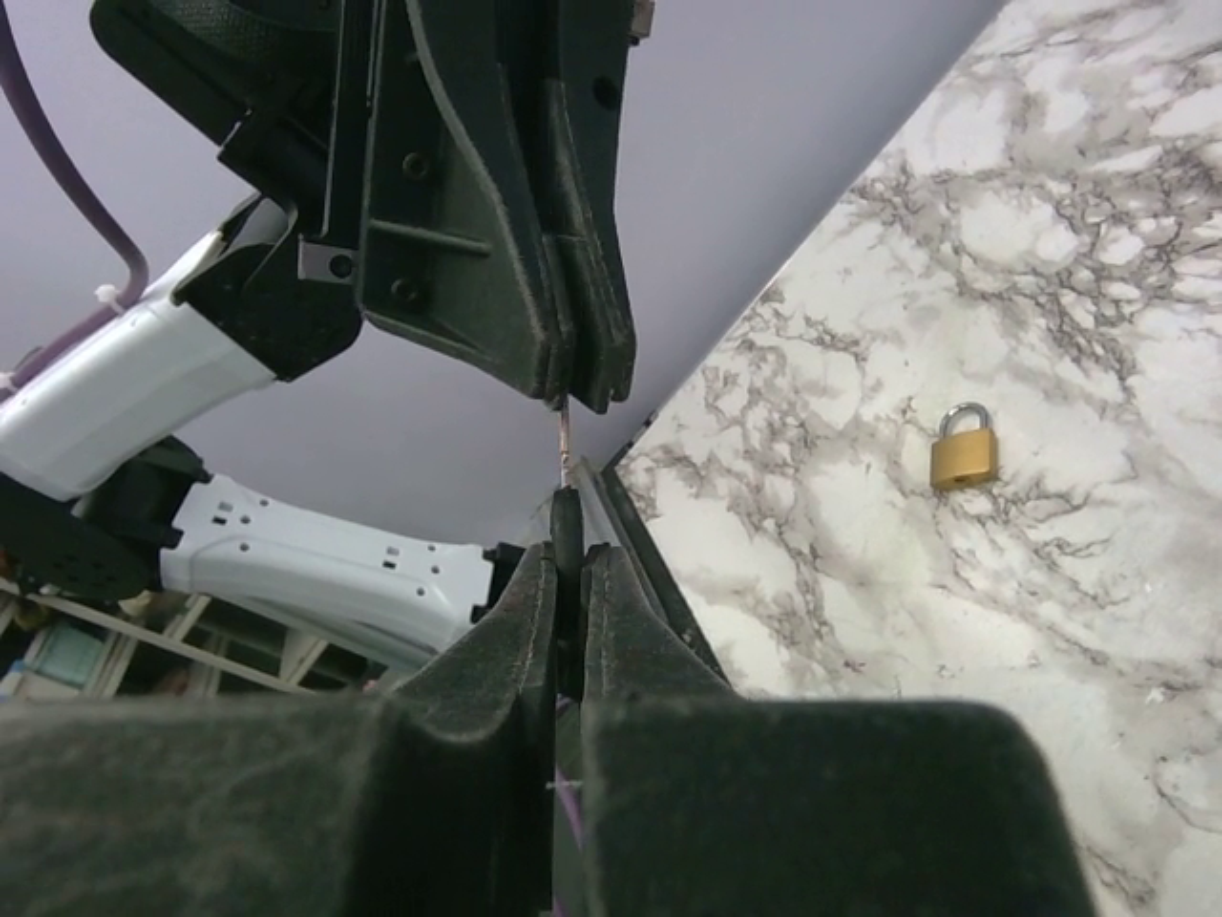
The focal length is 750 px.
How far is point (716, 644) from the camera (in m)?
0.53
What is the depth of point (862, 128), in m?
0.72
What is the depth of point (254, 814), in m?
0.03
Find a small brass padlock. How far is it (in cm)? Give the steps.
Location: (965, 457)
Edges: (932, 447), (997, 447)
Span in pixels = 997 - 932 = 65 px
Physical span ≈ 3.6 cm
Depth = focal length × physical span / span in pixels = 750 × 3.6 / 65 = 41.5 cm
